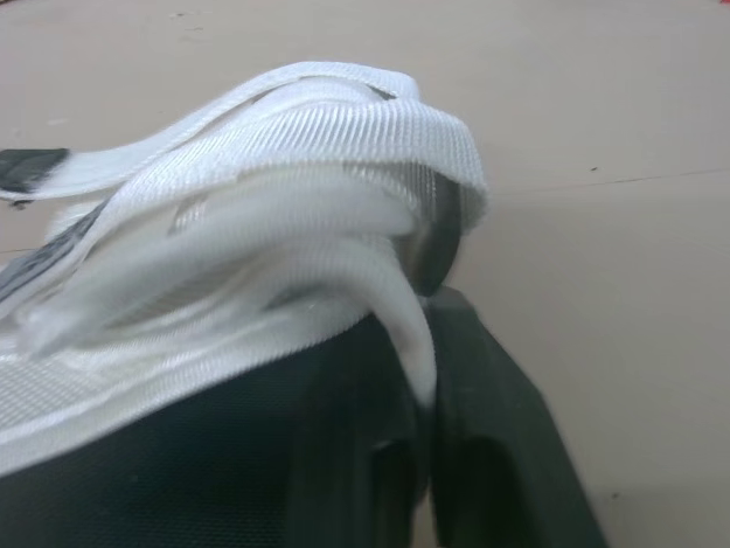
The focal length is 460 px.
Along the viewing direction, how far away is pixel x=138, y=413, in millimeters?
Its depth is about 81 millimeters.
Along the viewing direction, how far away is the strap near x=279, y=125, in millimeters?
Its depth is about 74 millimeters.
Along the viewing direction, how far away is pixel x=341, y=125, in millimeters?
Its depth is about 71 millimeters.
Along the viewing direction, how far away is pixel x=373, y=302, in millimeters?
Its depth is about 69 millimeters.
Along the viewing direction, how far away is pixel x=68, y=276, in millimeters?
Its depth is about 90 millimeters.
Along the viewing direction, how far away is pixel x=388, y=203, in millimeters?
Its depth is about 71 millimeters.
